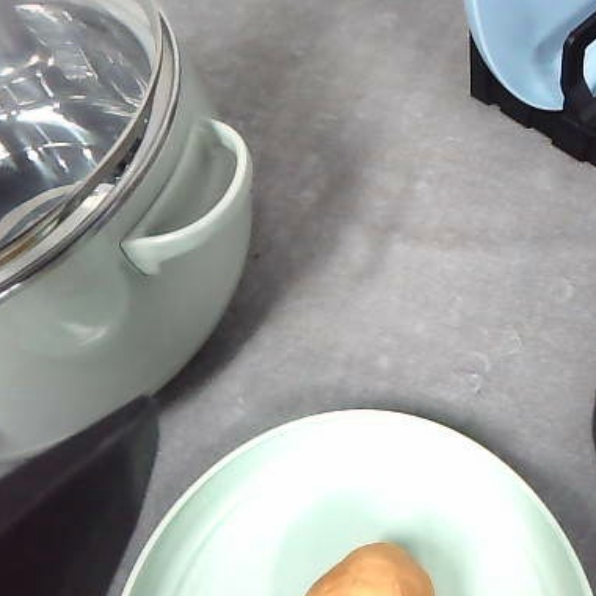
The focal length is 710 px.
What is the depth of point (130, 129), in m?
0.298
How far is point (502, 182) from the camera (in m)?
0.434
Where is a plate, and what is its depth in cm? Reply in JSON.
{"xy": [333, 483], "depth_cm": 33.9}
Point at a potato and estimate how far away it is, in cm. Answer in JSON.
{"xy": [378, 587], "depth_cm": 26.8}
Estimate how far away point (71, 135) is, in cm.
43.0
